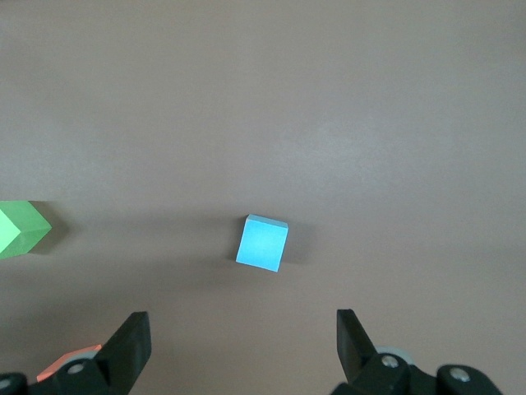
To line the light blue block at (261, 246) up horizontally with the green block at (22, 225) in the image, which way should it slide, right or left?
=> left
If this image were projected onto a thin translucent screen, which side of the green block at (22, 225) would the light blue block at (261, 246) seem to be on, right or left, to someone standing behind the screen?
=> left
